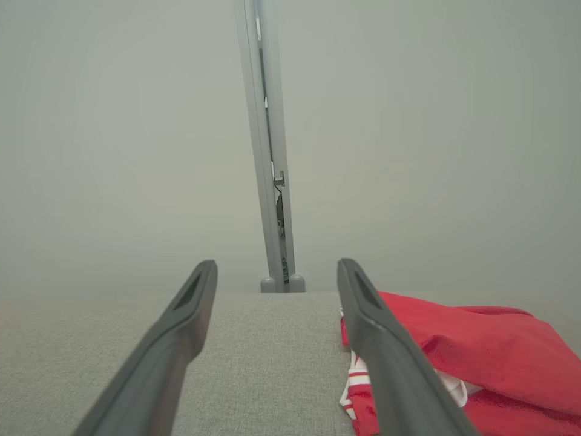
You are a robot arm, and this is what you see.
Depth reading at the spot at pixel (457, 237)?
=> 67.6 centimetres
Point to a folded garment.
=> (491, 357)
